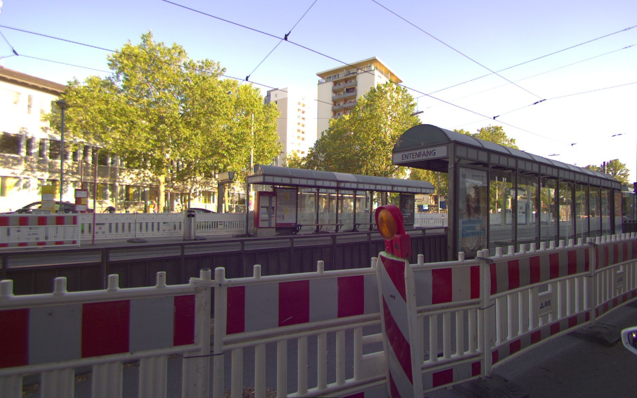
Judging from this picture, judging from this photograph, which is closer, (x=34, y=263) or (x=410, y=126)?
(x=410, y=126)

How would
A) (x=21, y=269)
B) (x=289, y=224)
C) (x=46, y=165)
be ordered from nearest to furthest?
(x=21, y=269) → (x=289, y=224) → (x=46, y=165)

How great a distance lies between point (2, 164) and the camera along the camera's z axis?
94.7 feet

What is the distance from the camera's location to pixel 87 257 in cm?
885

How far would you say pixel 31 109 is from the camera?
3056 cm

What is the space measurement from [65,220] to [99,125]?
70.7 ft

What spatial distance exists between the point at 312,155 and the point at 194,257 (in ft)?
156

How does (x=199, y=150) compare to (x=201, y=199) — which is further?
(x=201, y=199)

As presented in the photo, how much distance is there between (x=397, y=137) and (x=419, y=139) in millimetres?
573

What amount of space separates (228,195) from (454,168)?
163 feet

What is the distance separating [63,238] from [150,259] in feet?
10.4

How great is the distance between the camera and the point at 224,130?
37.9 meters

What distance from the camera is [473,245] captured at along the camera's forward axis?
707 cm

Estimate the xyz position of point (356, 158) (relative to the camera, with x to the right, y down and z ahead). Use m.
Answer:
(5.41, -6.22, 49.38)

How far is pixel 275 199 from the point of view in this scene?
1557cm

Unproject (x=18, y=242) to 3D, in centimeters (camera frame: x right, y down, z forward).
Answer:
(-842, 109, 908)

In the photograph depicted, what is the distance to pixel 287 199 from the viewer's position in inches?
628

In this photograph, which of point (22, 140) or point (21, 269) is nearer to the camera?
point (21, 269)

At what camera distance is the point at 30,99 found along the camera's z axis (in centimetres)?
3188

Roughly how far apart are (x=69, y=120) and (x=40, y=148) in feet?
41.3

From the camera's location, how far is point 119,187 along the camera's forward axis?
38232mm

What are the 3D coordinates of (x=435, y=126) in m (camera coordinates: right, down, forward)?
(2.42, -1.51, 6.90)

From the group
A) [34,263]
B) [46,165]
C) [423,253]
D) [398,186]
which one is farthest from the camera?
[46,165]
